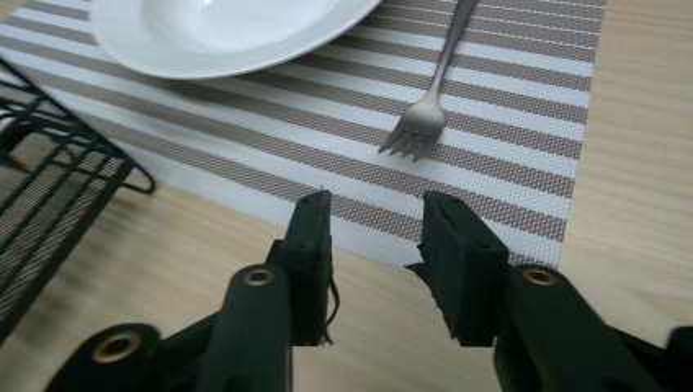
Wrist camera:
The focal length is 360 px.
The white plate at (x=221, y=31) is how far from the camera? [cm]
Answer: 24.5 centimeters
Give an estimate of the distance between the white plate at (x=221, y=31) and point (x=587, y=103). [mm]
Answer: 231 millimeters
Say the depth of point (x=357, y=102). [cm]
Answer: 20.8 centimeters
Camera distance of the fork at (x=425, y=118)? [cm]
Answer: 19.1 centimeters
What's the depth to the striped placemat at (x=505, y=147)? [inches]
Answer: 7.1 inches
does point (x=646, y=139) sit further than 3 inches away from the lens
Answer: yes
